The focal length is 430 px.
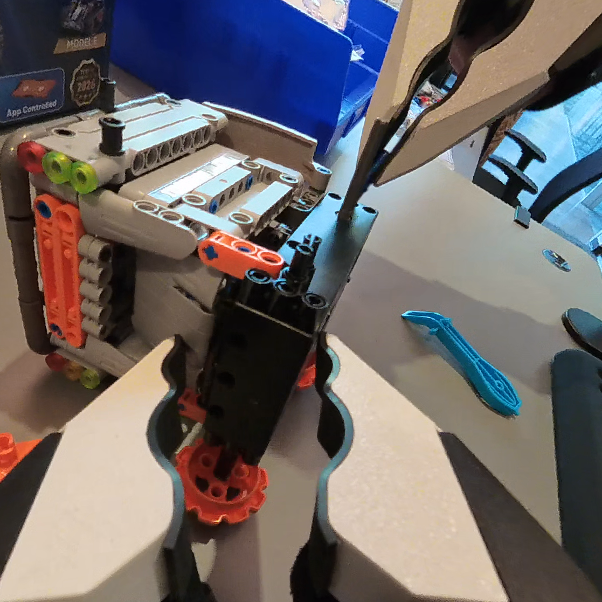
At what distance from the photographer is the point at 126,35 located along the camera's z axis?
400mm

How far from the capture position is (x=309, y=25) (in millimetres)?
345

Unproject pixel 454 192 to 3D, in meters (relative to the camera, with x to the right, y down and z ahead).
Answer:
(0.169, -0.112, 0.552)

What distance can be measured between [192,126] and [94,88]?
0.723 ft

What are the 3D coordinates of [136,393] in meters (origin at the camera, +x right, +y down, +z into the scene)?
(-0.040, 0.023, 0.097)

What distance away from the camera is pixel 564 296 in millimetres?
475

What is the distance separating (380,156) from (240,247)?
93 millimetres

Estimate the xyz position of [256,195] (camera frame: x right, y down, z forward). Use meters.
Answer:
(-0.017, -0.035, 0.164)

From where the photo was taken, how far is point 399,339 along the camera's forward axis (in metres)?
0.307

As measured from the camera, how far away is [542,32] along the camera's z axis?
18.1cm

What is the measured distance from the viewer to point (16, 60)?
268 millimetres

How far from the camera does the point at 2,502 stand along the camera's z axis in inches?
2.56

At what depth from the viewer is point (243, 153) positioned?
7.93 inches

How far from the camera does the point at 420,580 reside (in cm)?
5.9
